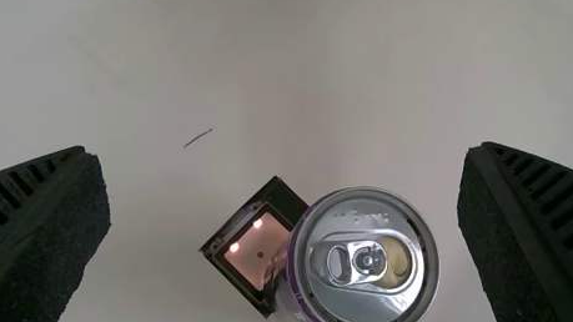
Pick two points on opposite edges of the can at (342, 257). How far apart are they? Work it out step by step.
Actual span ≈ 5.6 cm
Edge pixels: (296, 226), (425, 312)
Span in the image = √((425 - 296)² + (312 - 226)²) = 155 px
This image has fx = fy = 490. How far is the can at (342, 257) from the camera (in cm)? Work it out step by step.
Distance = focal length × actual span / span in the image = 490 × 5.6 / 155 = 17.7 cm
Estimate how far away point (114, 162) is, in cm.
32.0
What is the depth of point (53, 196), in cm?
9.6
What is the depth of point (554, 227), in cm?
8.7
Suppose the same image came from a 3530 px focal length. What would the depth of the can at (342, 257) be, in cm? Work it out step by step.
Distance = focal length × actual span / span in the image = 3530 × 5.6 / 155 = 127.5 cm
